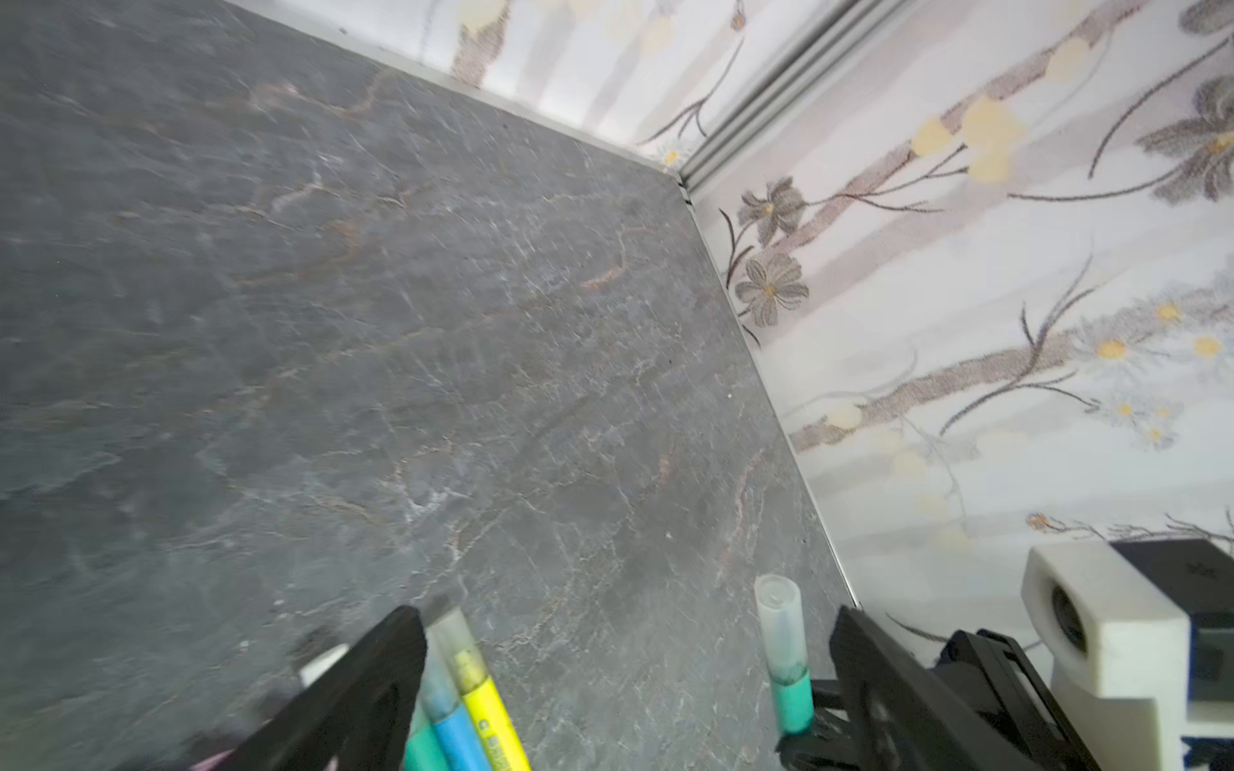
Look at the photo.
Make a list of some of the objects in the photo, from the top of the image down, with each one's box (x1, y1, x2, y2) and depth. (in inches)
- green liquid test tube: [755, 574, 814, 734], 5.9 in
- yellow liquid test tube: [427, 607, 531, 771], 8.3 in
- blue liquid test tube: [419, 635, 492, 771], 7.9 in

